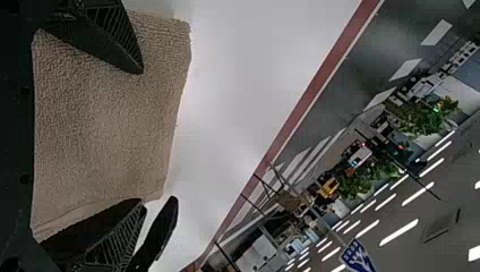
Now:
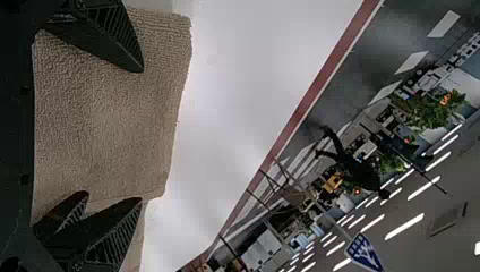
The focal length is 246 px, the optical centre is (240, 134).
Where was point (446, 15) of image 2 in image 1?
[439, 24]
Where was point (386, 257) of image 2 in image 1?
[381, 263]
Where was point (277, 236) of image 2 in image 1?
[273, 241]
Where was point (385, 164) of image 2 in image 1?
[380, 170]
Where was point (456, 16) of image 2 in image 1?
[448, 25]
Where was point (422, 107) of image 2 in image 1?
[416, 113]
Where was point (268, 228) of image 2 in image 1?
[264, 233]
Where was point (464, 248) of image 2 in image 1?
[457, 254]
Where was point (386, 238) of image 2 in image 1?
[381, 244]
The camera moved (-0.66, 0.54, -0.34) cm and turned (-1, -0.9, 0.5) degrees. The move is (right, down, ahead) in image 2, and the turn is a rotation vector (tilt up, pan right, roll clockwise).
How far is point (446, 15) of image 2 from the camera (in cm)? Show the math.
Same point in image 1: (439, 24)
Lens distortion: small
With the camera's turn undone = (439, 24) rotated by (1, 0.9, -0.5) degrees = (446, 16)
Disparity in y = 16 - 15 = 1 px, too small to triangulate
Depth by eye: about 479.2 cm
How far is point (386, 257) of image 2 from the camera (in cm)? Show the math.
Same point in image 1: (381, 263)
Lens distortion: small
With the camera's turn undone = (381, 263) rotated by (1, 0.9, -0.5) degrees = (386, 257)
Disparity in x = 386 - 386 = 0 px, too small to triangulate
Depth by eye: about 523.9 cm
